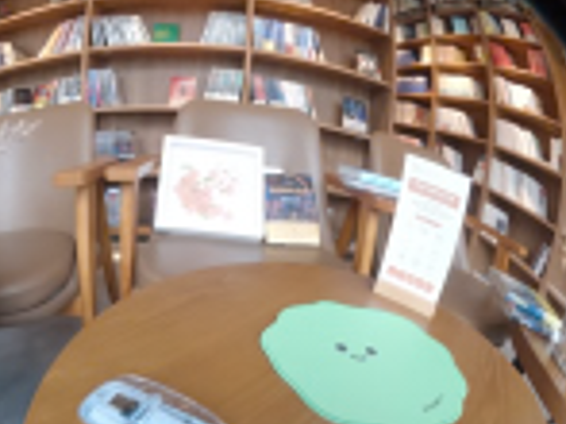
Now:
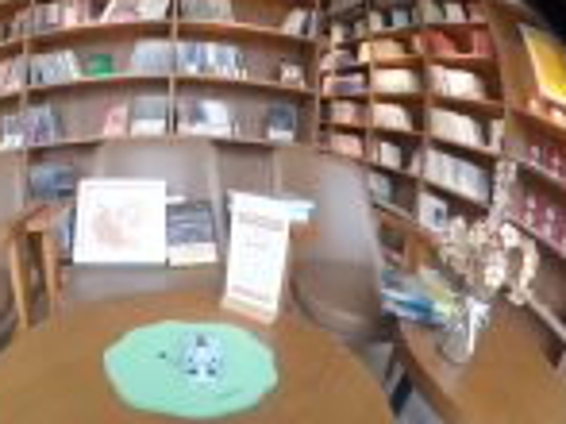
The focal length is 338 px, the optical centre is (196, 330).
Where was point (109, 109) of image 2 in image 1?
[177, 81]
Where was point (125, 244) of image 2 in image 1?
[215, 213]
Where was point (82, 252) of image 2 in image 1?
[165, 217]
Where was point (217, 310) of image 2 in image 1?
[371, 295]
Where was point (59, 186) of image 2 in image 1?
[121, 155]
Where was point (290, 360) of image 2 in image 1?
[466, 362]
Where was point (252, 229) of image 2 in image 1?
[424, 200]
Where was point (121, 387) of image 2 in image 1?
[302, 391]
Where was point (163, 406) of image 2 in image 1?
[370, 422]
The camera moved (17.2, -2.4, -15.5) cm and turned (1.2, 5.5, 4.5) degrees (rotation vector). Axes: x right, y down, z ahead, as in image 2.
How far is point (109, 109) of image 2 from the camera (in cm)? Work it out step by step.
In image 1: (177, 81)
Lens distortion: too large to triangulate
Estimated depth: about 174.7 cm
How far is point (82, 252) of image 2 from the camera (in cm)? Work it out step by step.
In image 1: (165, 217)
Lens distortion: too large to triangulate
Estimated depth: about 100.7 cm
